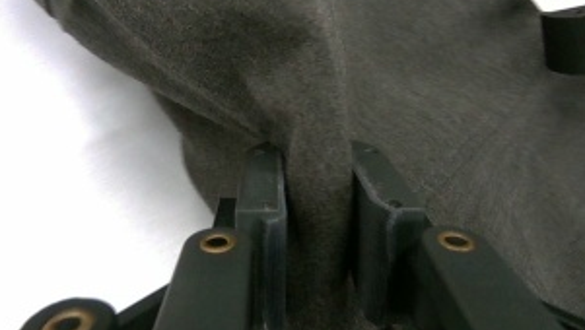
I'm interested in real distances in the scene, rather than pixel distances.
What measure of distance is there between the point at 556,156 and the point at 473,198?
0.06 meters

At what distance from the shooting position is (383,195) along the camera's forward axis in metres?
0.08

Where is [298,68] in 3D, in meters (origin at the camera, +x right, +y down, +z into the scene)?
(0.001, -0.021, 0.093)

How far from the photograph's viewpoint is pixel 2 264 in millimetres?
138

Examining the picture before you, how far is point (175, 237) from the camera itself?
159mm

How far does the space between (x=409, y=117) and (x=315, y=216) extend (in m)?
0.10

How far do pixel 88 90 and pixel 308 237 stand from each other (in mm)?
122

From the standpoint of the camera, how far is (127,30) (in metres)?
0.09

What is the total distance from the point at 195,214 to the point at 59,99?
6.9cm

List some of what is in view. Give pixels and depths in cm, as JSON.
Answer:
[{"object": "trousers", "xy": [370, 59], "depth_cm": 17.8}]

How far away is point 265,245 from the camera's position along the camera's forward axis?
0.07m

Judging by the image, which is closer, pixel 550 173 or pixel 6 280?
pixel 6 280

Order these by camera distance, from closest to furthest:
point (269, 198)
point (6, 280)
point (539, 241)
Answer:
point (269, 198)
point (6, 280)
point (539, 241)

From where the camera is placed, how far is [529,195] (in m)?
0.19

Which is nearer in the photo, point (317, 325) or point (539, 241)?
point (317, 325)

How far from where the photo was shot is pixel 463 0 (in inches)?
7.78

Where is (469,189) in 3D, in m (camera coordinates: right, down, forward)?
(0.072, 0.010, 0.175)

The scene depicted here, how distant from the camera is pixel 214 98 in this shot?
0.330 feet
